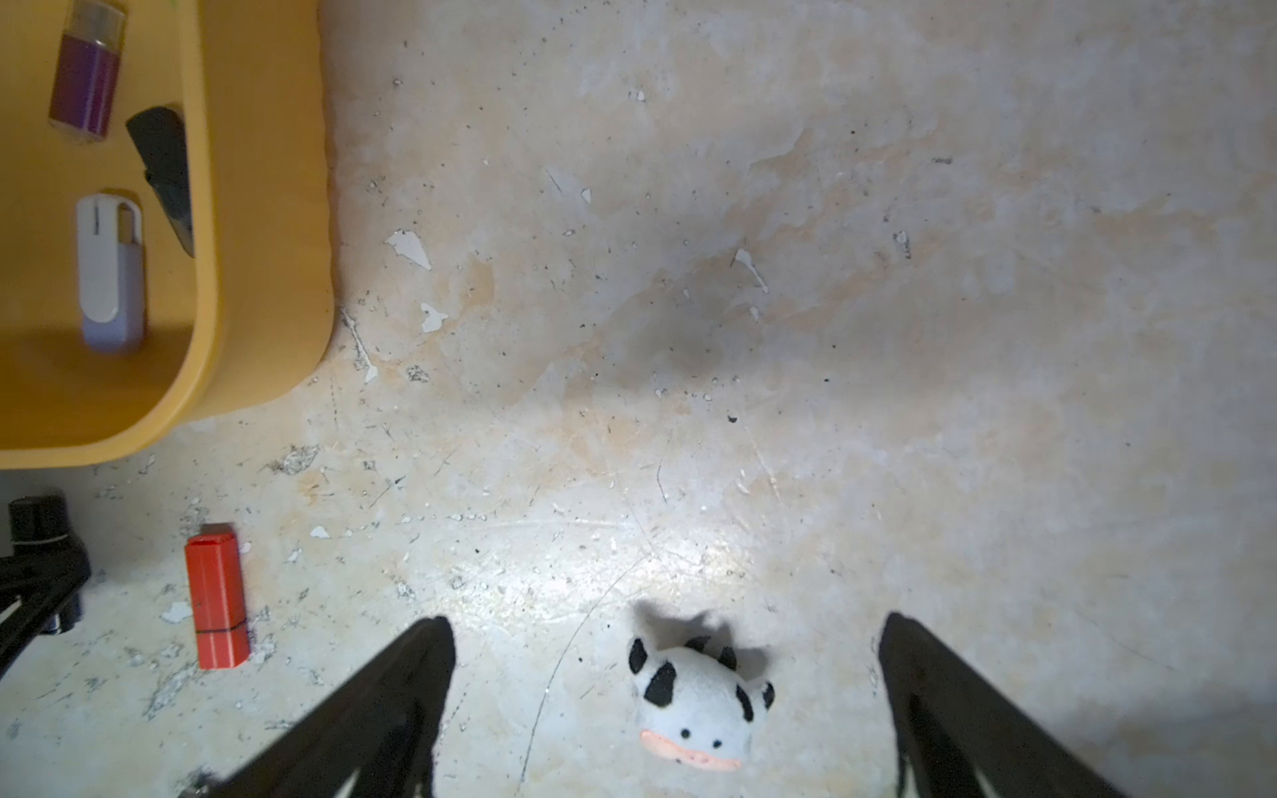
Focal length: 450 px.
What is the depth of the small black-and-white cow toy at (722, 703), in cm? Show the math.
Real size ≈ 5.6 cm
Edge pixels: (639, 706), (773, 702)
Apparent size = √((773 − 639)² + (706 − 702)²) = 134 px
Depth = focal length × real size ÷ apparent size = 450 × 5.6 ÷ 134 = 18.8 cm
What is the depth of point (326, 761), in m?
0.069
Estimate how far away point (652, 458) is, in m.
0.194
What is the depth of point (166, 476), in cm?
19.8
